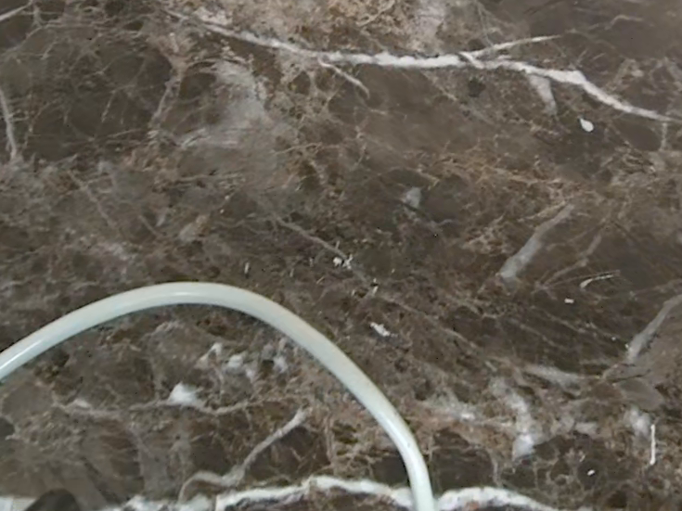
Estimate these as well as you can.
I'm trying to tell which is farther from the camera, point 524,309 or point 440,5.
Point 440,5.
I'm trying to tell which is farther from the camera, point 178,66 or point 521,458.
Point 178,66.
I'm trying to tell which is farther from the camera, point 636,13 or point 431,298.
Point 636,13.
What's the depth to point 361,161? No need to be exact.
25 cm.
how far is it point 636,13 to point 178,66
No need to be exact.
21 cm.
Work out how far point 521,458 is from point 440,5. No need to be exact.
18 cm.
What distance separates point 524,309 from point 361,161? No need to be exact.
8 cm.
